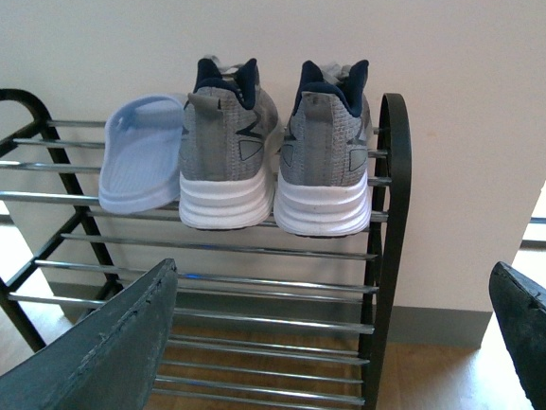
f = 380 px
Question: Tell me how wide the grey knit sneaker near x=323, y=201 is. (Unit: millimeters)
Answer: To fit around the grey knit sneaker near x=323, y=201, the fingers should spread 68mm.

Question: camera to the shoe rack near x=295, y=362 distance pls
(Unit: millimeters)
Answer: The depth at the shoe rack near x=295, y=362 is 775mm.

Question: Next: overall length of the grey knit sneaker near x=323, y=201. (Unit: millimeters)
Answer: The maximum extent of the grey knit sneaker near x=323, y=201 is roughly 138mm.

